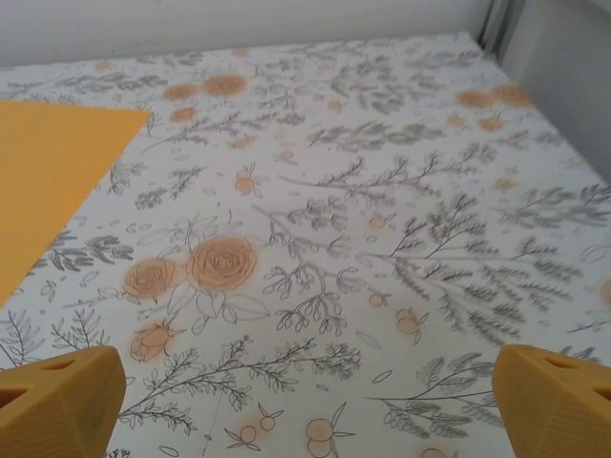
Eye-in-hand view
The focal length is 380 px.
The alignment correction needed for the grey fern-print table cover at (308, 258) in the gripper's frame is 1 millimetre right and 40 millimetres down.
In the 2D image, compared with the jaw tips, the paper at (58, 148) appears higher.
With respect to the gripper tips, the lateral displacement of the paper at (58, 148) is 194 millimetres left.
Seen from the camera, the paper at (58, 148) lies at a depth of 292 millimetres.
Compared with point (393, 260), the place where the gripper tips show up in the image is lower.
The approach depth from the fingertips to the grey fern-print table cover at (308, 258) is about 119 millimetres.
